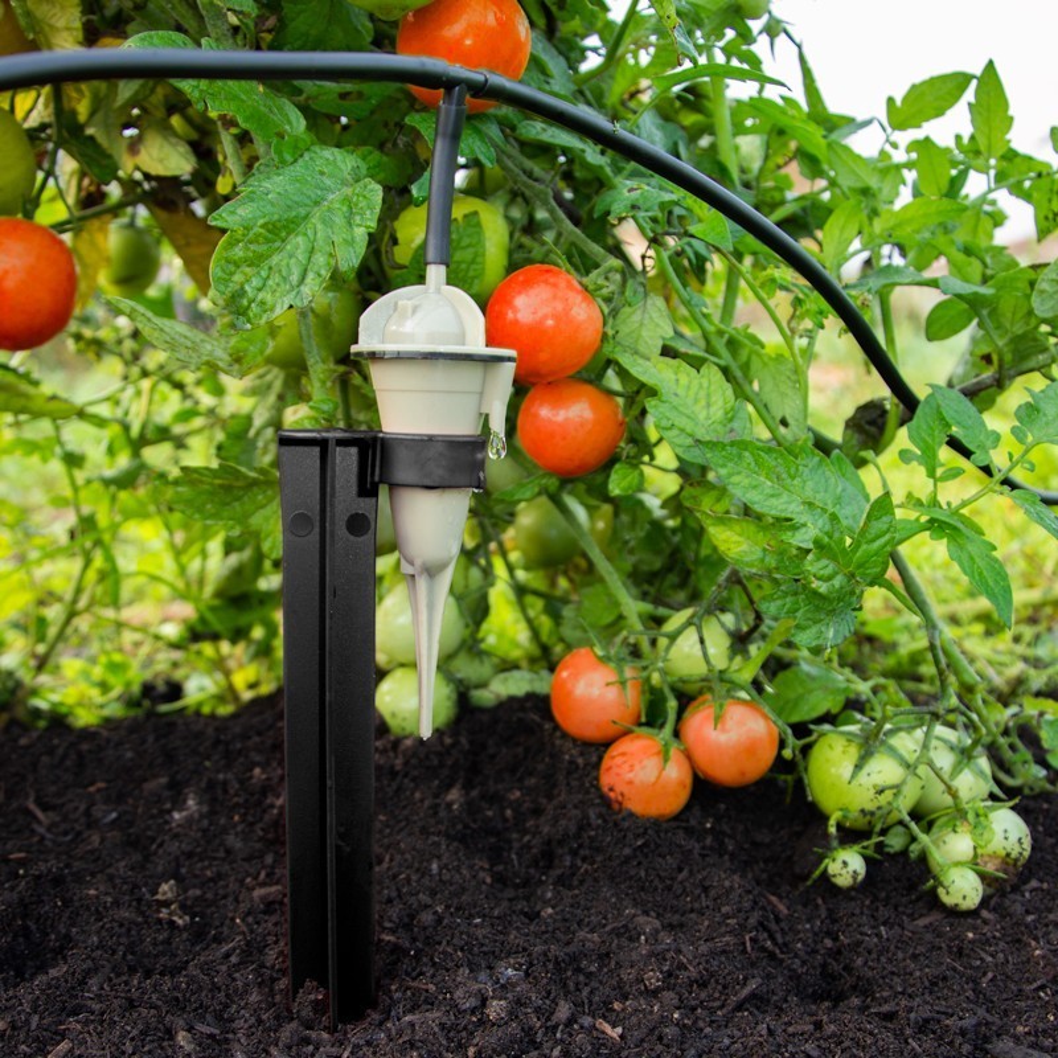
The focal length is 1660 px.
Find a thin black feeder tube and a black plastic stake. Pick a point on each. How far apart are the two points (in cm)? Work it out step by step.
Thin black feeder tube: pixel (445, 176), depth ≈ 54.1 cm
Black plastic stake: pixel (337, 684), depth ≈ 57.6 cm
Difference in the image plane ≈ 17.3 cm
Depth difference = 57.6 − 54.1 = 3.5 cm
Straight-line distance = √(difference in the image plane² + depth difference²) = √(17.3² + 3.5²) = 17.7 cm
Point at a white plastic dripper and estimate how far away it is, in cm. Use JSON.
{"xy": [439, 404], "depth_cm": 54.0}
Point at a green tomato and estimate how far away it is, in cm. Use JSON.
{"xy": [464, 258], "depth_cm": 64.9}
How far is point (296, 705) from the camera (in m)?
0.58
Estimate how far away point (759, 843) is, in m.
0.76
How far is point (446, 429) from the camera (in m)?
0.54
